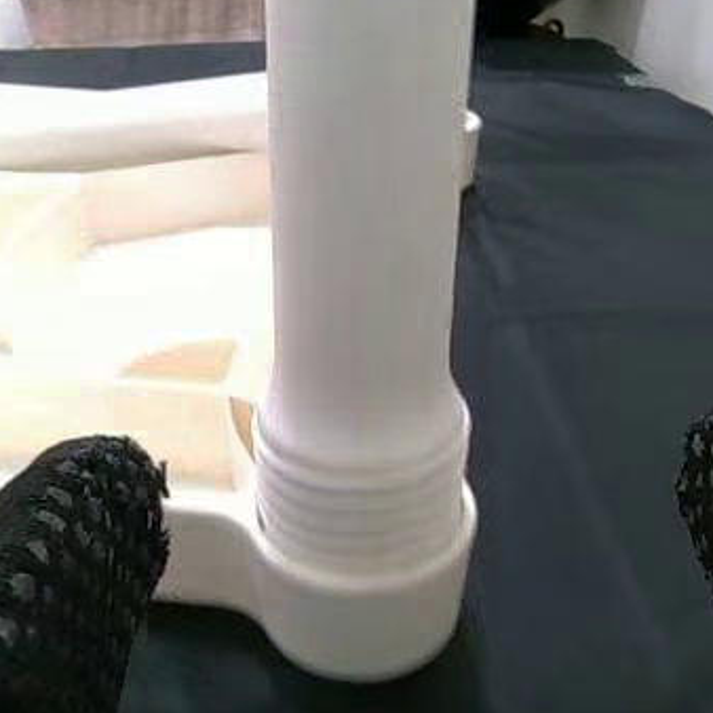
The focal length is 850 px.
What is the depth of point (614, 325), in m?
0.33
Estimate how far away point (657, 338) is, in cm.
32.2
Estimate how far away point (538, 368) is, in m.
0.30
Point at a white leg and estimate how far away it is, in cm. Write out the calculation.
Pixel: (361, 425)
Opposite edges: (276, 300), (453, 301)
Span in the image = √((453 − 276)² + (301 − 300)²) = 177 px
Physical span ≈ 3.3 cm
Distance from the camera = focal length × physical span / span in the image = 850 × 3.3 / 177 = 15.8 cm
